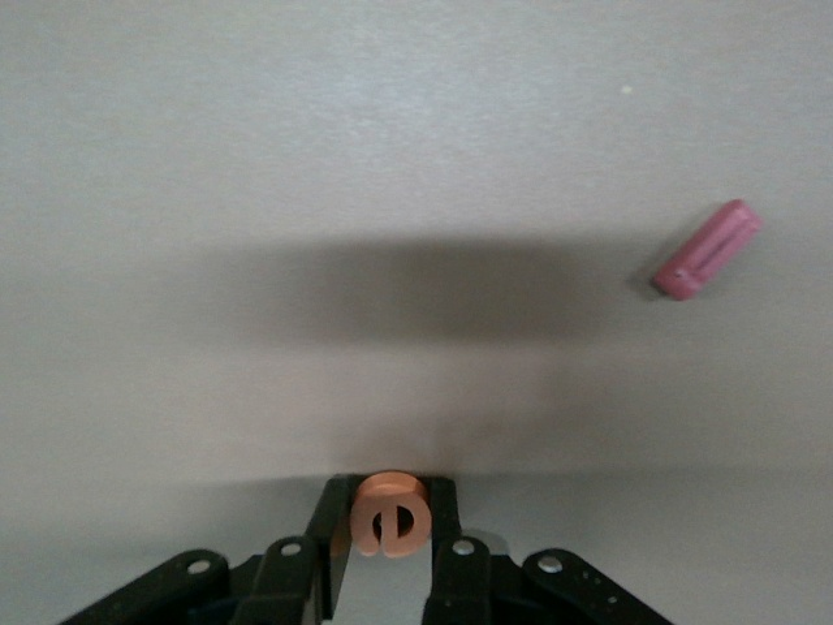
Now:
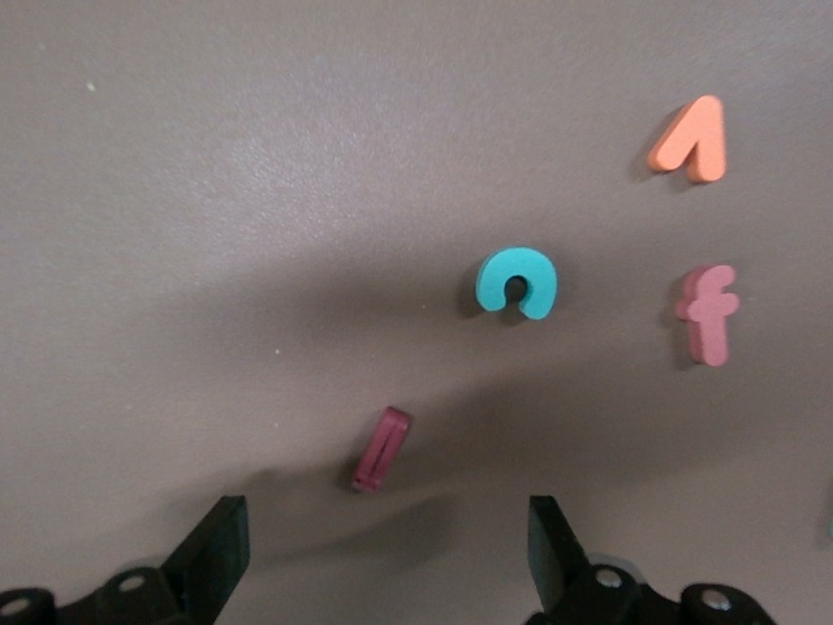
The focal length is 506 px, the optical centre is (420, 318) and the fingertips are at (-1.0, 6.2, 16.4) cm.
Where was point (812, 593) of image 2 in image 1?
out of view
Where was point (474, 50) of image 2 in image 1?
out of view
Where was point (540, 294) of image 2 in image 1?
out of view
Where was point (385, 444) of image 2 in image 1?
[726, 240]
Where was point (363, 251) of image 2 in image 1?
out of view
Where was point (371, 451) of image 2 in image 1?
[704, 245]
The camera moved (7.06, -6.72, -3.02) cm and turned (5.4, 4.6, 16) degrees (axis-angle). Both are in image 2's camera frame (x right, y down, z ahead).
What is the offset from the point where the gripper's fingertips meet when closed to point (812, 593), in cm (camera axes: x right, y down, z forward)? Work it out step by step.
Same point in image 1: out of view, so can't triangulate
Estimated depth ≈ 19.1 cm
Right of the camera ≈ 14.9 cm
Down from the camera ≈ 10.5 cm
Offset = (right, down, depth) − fingertips = (14.9, 10.5, 19.1) − (-1.0, 6.2, 16.4) = (15.9, 4.3, 2.7) cm
Is that point where the fingertips would close? no
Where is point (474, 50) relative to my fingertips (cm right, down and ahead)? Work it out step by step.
Same point in image 1: out of view, so can't triangulate
Estimated depth ≈ 15.2 cm
Right of the camera = (x − centre x) × depth ÷ focal length = (474 − 420) × 15.2 ÷ 506 = 1.6 cm
Down from the camera = (y − centre y) × depth ÷ focal length = (50 − 318) × 15.2 ÷ 506 = -8.1 cm
Offset = (right, down, depth) − fingertips = (1.6, -8.1, 15.2) − (-1.0, 6.2, 16.4) = (2.6, -14.3, -1.2) cm
Is that point where the fingertips would close? no
